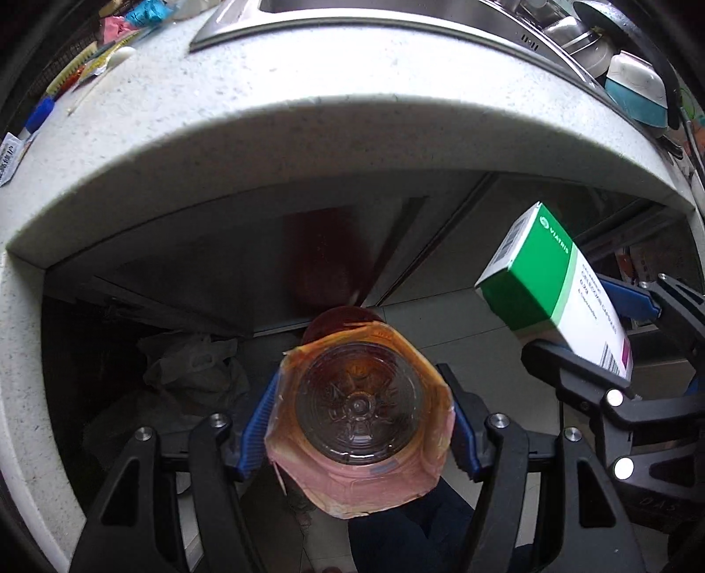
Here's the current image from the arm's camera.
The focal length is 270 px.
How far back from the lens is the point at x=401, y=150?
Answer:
Somewhere near 5.0 inches.
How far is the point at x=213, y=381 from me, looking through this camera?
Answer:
21.3 inches, roughly.
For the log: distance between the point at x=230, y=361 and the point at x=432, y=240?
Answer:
Close to 21.3 inches.
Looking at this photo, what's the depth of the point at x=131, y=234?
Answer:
Roughly 5.1 inches from the viewpoint.
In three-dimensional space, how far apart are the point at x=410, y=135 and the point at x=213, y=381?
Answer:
That's roughly 24.5 inches.
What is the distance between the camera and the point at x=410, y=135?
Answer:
Close to 4.6 inches.
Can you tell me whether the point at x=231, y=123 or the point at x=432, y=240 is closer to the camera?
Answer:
Pretty sure it's the point at x=231, y=123.
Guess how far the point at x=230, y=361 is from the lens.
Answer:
The camera is 23.4 inches from the point at x=230, y=361.
